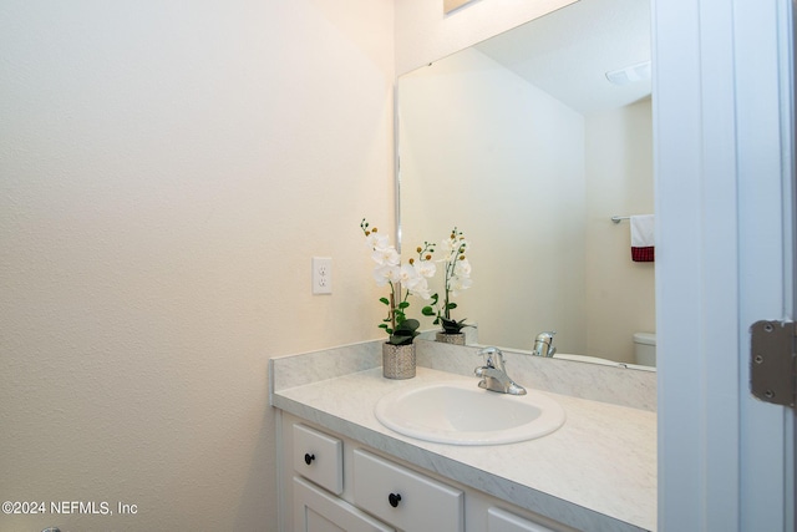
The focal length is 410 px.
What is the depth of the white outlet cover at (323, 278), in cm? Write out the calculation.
Edges: (322, 256), (321, 295)
Real span ≈ 12.4 cm
Apparent span = √((322 - 321)² + (295 - 256)²) = 39 px
Distance = focal length × real span / apparent span = 410 × 12.4 / 39 = 130.4 cm
